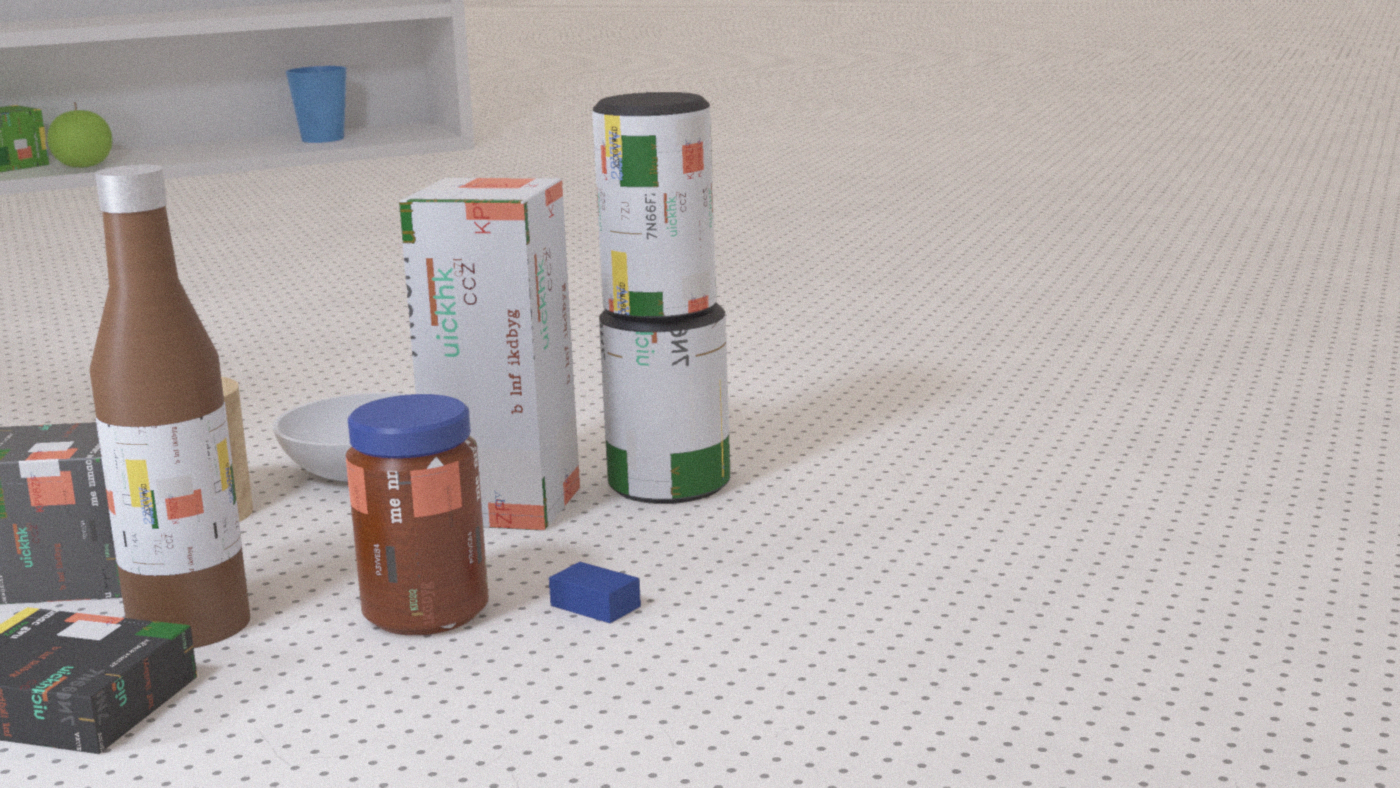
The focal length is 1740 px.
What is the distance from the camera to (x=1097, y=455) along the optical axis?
107.3cm

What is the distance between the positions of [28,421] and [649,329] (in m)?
0.501

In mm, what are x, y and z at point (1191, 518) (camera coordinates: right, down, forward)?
(273, 69, 969)

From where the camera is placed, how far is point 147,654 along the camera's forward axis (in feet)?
2.570

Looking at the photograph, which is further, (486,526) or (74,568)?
(486,526)

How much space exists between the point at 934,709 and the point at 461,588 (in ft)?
0.790

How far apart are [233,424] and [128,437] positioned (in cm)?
18.3

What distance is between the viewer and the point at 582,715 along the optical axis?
772mm

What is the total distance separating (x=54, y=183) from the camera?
2.106 metres

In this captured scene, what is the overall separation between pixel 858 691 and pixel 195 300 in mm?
942

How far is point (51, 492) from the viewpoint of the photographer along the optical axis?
0.895m

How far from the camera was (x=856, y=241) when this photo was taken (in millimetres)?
1677

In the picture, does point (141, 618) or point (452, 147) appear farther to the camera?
point (452, 147)

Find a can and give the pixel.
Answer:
[655, 205]

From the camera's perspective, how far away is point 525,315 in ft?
3.109

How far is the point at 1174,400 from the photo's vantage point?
1.172 m

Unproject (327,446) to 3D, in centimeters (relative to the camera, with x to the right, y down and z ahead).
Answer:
(-22.2, 3.1, 103.7)

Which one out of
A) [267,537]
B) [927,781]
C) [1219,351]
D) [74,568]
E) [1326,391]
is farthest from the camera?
[1219,351]

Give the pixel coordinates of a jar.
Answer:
(416, 514)
